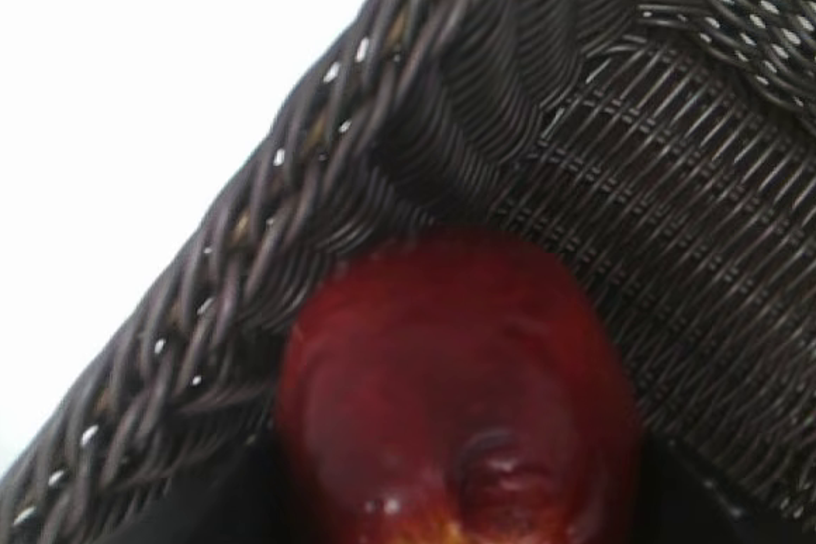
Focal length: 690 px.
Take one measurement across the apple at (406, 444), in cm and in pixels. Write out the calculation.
Physical size ≈ 5.6 cm
Opposite edges: (280, 444), (639, 444)
Size in pixels = 639 - 280 = 359 px
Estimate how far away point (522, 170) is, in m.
0.207
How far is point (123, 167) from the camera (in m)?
0.213
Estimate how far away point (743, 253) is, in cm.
21.2
